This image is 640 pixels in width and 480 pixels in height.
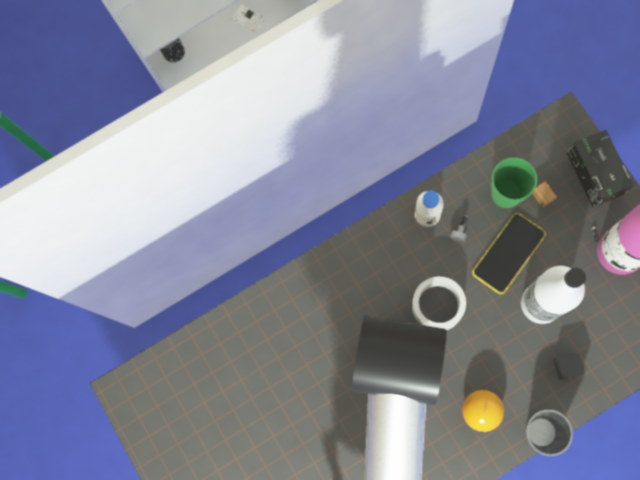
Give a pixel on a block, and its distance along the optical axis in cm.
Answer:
(544, 194), 165.5 cm

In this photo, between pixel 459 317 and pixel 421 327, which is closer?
pixel 421 327

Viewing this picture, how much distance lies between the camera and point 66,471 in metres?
2.343

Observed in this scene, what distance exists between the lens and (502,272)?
164.6 centimetres

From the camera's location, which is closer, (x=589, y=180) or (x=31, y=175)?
(x=31, y=175)

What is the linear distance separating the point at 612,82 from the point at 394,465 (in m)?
1.654

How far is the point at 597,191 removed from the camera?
160.4 cm

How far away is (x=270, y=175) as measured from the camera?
74.54 inches

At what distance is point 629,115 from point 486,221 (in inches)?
38.63

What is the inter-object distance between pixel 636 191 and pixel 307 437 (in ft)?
2.552

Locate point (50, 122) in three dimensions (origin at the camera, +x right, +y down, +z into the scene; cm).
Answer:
(-78.7, -34.3, 255.2)

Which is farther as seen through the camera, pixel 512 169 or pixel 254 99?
pixel 512 169

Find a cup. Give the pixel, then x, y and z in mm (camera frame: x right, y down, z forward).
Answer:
(549, 432), at (416, 349, 1585)

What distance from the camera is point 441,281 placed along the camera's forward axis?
1.611 meters

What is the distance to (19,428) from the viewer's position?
2375 mm

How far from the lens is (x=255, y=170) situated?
1812 mm

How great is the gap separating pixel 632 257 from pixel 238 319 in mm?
723

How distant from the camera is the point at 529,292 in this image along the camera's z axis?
1.548 m

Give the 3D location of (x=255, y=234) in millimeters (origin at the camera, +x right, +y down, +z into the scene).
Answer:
(-166, -14, 2245)
